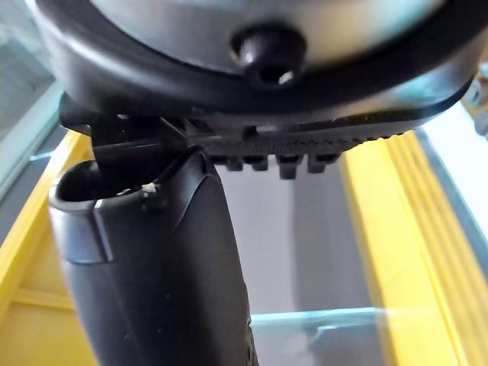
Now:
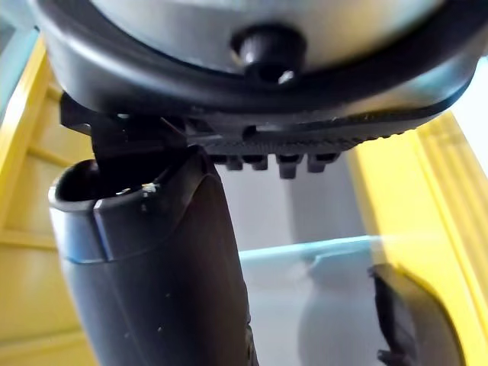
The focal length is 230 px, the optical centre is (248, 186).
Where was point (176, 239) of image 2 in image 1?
on the gripper
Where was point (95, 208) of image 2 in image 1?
on the gripper
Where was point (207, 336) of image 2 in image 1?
on the gripper
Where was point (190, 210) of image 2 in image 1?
on the gripper
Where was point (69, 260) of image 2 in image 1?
on the gripper
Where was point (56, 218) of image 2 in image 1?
on the gripper
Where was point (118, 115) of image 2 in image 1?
on the gripper
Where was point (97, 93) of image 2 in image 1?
on the gripper
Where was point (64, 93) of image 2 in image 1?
on the gripper
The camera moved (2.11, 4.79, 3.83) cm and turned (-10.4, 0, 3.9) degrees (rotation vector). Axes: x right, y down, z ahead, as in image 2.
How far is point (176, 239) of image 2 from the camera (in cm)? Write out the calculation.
Match in image 1: it moves with the camera, so can't triangulate
Estimated depth ≈ 5.6 cm
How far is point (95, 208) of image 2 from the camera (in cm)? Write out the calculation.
Match in image 1: it moves with the camera, so can't triangulate
Estimated depth ≈ 4.9 cm
